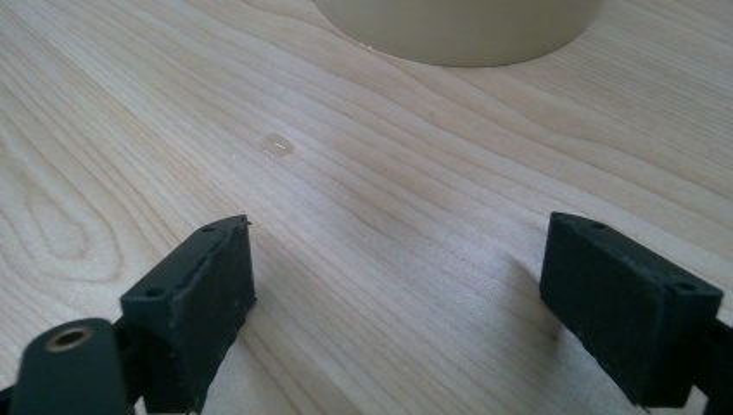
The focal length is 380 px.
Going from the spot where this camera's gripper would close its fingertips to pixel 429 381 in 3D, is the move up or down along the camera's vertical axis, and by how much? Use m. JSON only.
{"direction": "down", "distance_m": 0.036}

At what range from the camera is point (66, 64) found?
14.4cm

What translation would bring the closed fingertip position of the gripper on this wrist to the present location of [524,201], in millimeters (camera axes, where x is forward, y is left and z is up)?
(3, -40, 8)

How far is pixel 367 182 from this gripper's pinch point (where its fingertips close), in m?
0.018

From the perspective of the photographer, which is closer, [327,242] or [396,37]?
[327,242]

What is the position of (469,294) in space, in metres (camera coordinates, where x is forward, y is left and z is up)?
(0.102, -0.028, -0.024)

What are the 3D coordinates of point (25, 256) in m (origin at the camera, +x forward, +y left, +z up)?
(0.106, 0.097, -0.014)

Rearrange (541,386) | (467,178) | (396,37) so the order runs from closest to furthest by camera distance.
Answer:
(541,386)
(467,178)
(396,37)

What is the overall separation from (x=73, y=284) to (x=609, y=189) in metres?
0.160

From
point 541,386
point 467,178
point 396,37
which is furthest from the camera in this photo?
point 396,37

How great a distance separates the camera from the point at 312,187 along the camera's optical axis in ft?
0.386

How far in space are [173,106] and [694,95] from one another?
0.189 m

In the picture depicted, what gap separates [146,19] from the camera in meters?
0.158

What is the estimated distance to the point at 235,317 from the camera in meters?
0.078

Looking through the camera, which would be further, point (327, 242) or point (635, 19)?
point (635, 19)

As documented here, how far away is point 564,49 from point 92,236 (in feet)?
0.584

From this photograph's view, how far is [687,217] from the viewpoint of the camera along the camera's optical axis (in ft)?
0.370

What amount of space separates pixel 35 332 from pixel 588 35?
8.30 inches

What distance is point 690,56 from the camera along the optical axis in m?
0.146

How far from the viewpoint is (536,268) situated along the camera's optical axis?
0.105 meters

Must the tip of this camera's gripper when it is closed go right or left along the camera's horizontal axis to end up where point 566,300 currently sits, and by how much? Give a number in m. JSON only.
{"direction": "right", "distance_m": 0.035}

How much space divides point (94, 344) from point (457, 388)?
2.97 inches

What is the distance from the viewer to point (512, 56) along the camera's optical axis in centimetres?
14.1

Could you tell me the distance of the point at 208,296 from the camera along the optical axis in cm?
6.5

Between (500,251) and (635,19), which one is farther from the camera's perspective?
(635,19)

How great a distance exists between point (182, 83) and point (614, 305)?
149mm

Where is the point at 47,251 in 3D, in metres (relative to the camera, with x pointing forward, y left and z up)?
(0.106, 0.091, -0.013)
